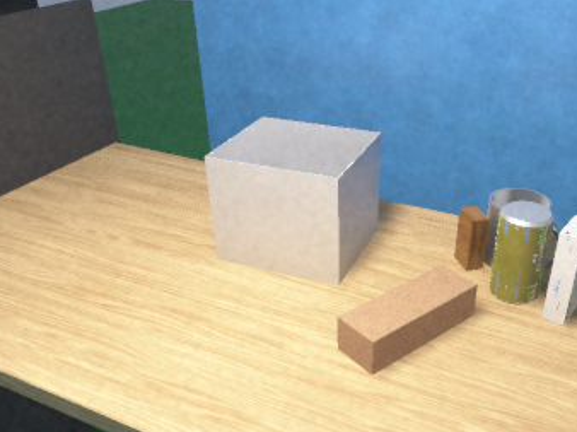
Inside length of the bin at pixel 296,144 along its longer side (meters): 0.187
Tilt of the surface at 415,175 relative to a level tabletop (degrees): 90
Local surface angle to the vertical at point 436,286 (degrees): 90
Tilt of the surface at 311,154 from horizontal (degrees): 90
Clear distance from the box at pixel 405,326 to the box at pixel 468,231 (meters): 0.074
